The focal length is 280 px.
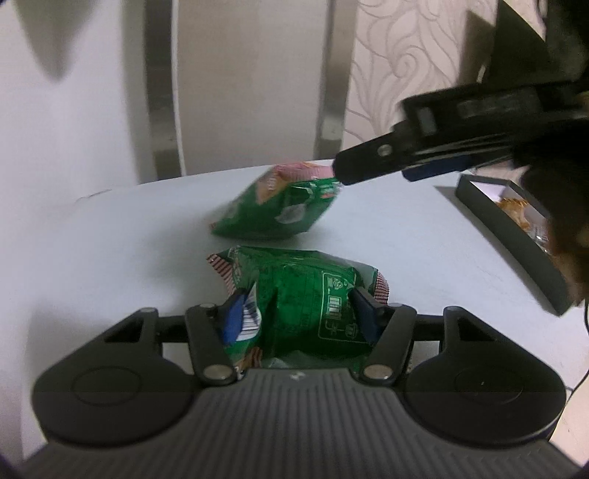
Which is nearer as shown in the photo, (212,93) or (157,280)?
(157,280)

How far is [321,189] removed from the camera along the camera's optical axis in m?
0.254

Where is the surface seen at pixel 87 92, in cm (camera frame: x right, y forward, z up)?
(-39.5, 35.0, 25.0)

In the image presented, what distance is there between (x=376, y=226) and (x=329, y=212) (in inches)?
2.49

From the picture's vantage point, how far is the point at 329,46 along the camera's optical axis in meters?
0.426

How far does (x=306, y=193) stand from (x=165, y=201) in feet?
0.714

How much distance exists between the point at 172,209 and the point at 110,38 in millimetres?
359

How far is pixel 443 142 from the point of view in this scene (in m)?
0.088

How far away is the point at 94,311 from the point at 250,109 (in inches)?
16.24

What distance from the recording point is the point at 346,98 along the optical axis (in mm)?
497

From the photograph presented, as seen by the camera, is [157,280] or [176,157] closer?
[157,280]

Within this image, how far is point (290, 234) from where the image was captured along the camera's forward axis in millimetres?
283

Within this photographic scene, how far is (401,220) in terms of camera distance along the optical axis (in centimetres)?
35.3

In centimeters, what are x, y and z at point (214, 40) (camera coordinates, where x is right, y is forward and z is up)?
(-14.0, 36.5, 31.1)

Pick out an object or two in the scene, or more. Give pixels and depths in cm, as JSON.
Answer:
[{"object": "counter", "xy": [110, 240], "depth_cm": 27.1}]

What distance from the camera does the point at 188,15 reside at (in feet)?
1.050

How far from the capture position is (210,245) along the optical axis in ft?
0.928

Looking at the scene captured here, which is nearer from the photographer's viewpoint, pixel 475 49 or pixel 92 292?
pixel 92 292
